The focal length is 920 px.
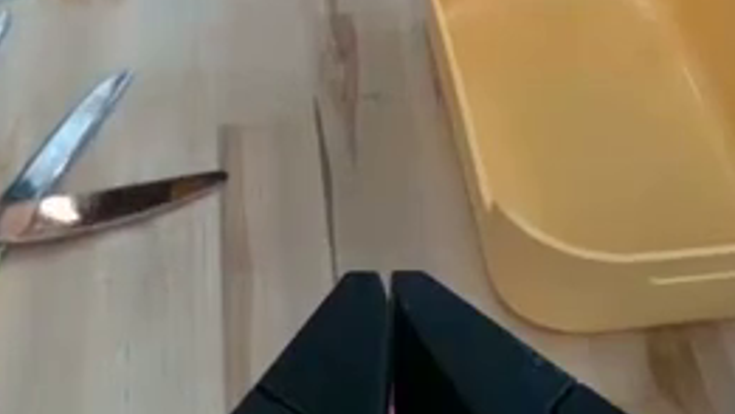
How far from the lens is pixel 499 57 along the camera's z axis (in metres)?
0.427

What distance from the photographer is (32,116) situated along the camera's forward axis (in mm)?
394

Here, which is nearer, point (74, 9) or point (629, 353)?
point (629, 353)

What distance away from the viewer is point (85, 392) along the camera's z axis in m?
0.326

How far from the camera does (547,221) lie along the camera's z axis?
1.240 ft

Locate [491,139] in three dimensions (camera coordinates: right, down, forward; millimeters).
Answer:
(53, -30, 400)

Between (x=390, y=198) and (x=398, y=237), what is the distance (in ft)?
0.063

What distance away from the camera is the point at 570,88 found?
419mm

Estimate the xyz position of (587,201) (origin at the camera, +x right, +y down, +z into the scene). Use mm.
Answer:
(90, -3, 384)

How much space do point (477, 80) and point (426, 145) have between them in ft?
0.148

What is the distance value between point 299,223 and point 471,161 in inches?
3.12

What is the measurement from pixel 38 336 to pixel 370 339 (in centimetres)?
28.3

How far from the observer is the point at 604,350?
0.350m

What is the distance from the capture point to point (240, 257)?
361 mm

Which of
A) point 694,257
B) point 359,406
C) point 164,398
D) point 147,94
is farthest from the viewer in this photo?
point 147,94

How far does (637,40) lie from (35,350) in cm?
30.0

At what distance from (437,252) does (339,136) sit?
69mm

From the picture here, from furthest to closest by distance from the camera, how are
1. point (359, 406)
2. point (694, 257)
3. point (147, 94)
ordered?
point (147, 94)
point (694, 257)
point (359, 406)

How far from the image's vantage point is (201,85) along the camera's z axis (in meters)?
0.410

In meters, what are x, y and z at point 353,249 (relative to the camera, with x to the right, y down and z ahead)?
(-0.006, 0.016, 0.367)

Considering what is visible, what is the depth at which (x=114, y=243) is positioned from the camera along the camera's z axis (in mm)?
361

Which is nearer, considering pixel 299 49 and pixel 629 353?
pixel 629 353
